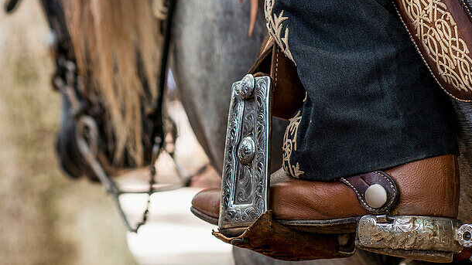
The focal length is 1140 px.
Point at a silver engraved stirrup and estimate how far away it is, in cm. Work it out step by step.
Location: (246, 154)
Edge pixels: (239, 231), (253, 76)
Apparent size = √((253 - 239)² + (231 - 76)²) = 156 px
Real size ≈ 16.6 cm
Distance = focal length × real size / apparent size = 1140 × 16.6 / 156 = 121.3 cm
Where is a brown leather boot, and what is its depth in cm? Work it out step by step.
Location: (355, 198)
Edge pixels: (192, 210), (457, 188)
Apparent size = √((457 - 192)² + (210 - 188)²) = 266 px
Real size ≈ 26.8 cm
Distance = focal length × real size / apparent size = 1140 × 26.8 / 266 = 114.9 cm
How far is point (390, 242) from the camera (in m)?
1.104
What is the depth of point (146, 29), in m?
1.706
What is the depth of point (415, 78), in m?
1.138
